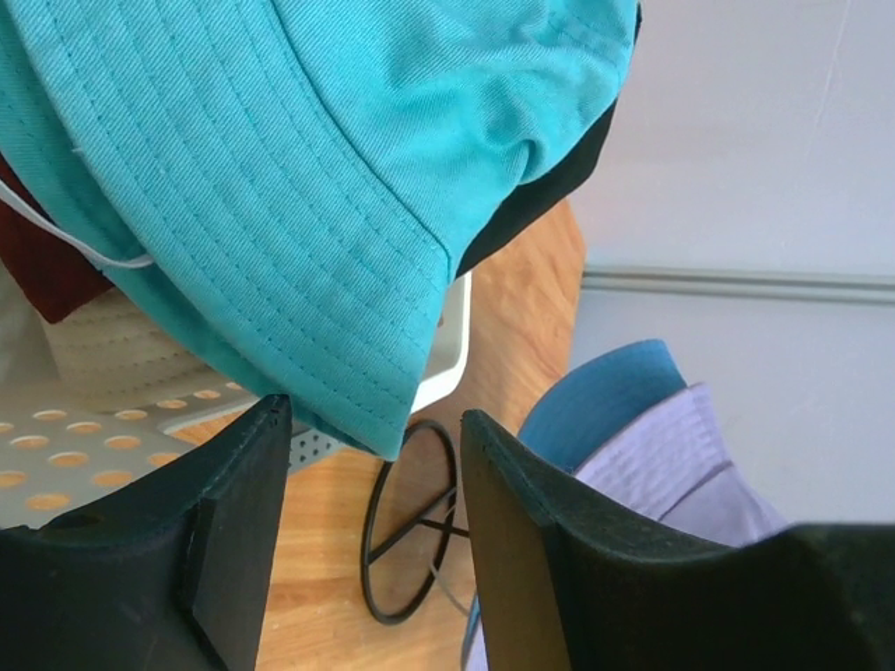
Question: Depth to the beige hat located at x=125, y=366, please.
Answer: Estimated at 17.0 cm.

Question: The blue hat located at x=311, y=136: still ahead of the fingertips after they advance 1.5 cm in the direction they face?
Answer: yes

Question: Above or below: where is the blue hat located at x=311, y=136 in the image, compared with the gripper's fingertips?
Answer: In the image, the blue hat located at x=311, y=136 is above the gripper's fingertips.

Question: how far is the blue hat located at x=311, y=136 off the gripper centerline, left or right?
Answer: Estimate: 1.4 cm to the left.

